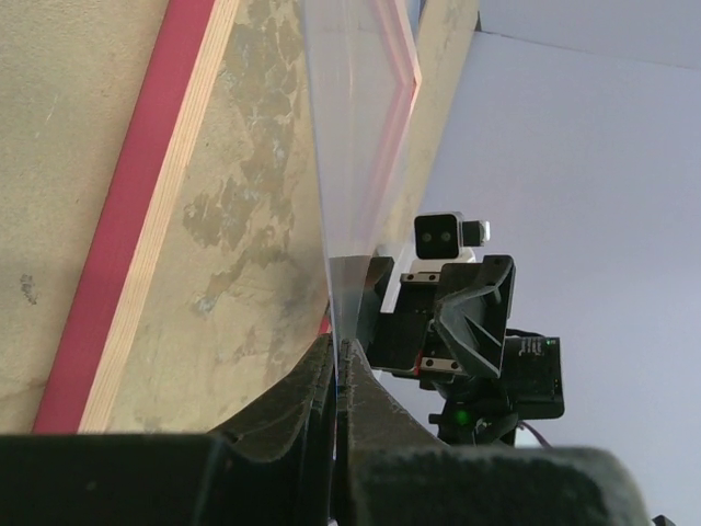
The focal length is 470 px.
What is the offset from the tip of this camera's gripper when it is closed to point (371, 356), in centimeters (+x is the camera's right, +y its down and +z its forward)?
(2.1, 4.8, 22.2)

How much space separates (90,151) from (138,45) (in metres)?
0.04

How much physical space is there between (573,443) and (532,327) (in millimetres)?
201

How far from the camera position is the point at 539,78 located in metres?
0.86

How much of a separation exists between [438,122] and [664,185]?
16.11 inches

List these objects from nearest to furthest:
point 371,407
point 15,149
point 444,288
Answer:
point 371,407 → point 15,149 → point 444,288

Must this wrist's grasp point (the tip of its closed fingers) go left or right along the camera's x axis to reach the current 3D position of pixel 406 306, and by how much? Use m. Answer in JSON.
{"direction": "right", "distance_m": 0.052}

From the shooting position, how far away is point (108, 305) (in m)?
0.17

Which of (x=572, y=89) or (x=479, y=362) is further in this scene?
(x=572, y=89)

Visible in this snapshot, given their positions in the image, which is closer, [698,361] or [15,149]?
[15,149]

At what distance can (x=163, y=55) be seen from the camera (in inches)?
7.07

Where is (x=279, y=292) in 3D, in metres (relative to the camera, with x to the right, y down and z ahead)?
(-0.053, 0.022, 0.358)

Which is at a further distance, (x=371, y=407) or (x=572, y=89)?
(x=572, y=89)

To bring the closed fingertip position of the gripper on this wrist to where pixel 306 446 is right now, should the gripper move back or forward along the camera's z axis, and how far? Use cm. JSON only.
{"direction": "back", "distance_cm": 7.8}

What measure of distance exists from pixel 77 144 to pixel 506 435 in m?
0.40

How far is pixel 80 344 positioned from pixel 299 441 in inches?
5.56

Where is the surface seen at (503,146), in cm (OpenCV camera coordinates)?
(28.3, -21.6, 86.3)

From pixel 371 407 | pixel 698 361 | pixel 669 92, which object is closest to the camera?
pixel 371 407

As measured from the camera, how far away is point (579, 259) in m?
0.80

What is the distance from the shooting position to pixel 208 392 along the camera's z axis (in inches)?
11.79

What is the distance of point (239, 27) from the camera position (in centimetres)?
22.4

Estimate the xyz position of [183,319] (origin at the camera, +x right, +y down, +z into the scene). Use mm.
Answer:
(-88, 30, 250)

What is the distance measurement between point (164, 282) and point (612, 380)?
30.51 inches

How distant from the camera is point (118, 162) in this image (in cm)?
18.0

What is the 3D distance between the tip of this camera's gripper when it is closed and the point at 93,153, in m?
0.11

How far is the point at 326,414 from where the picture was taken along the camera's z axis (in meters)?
0.09

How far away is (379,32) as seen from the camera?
388 millimetres
